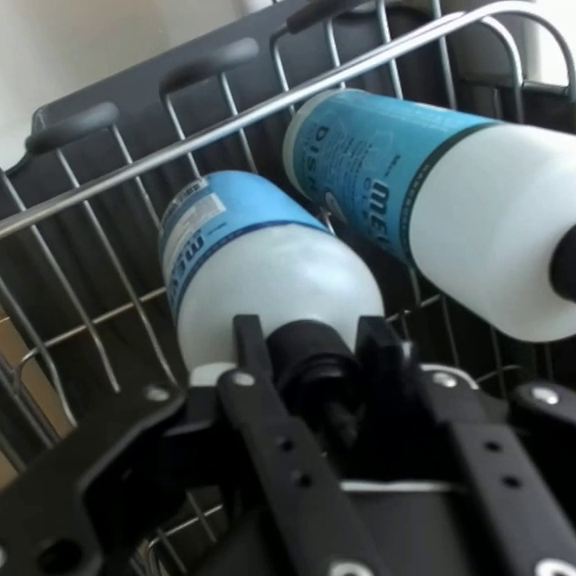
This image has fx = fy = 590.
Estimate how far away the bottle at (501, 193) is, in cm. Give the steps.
Actual size ≈ 6.4 cm
Edge pixels: (476, 313), (516, 125)
Size in the image = √((516 − 476)² + (313 − 125)²) = 192 px
Depth = focal length × actual size ÷ size in the image = 590 × 6.4 ÷ 192 = 19.7 cm
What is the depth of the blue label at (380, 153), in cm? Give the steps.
Actual size ≈ 5.6 cm
Edge pixels: (341, 220), (411, 103)
Size in the image = √((411 − 341)² + (220 − 103)²) = 136 px
Depth = focal length × actual size ÷ size in the image = 590 × 5.6 ÷ 136 = 24.3 cm
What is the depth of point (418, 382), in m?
0.128
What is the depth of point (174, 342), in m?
0.360
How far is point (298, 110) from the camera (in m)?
0.323
